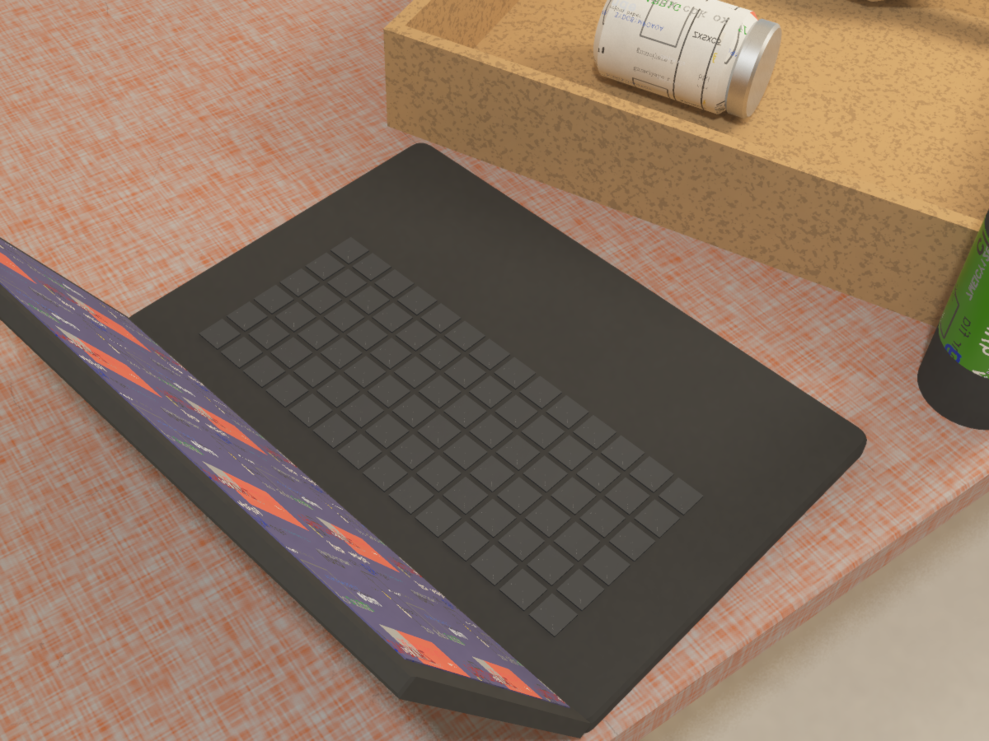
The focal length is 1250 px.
For the jar at 689,51 versus the laptop at 454,437, the deeper object is the jar.
Measured in 3D, the distance from the jar at 689,51 to the laptop at 454,437 is 12.6 inches.
The distance separating the spot at pixel 787,426 and the spot at pixel 447,21 is roughly 14.3 inches.
In the comparison between the spot at pixel 786,224 and the spot at pixel 804,631, the closer to the camera is the spot at pixel 786,224.
In the depth comparison of the spot at pixel 569,439 and the spot at pixel 447,21, the closer one is the spot at pixel 569,439.
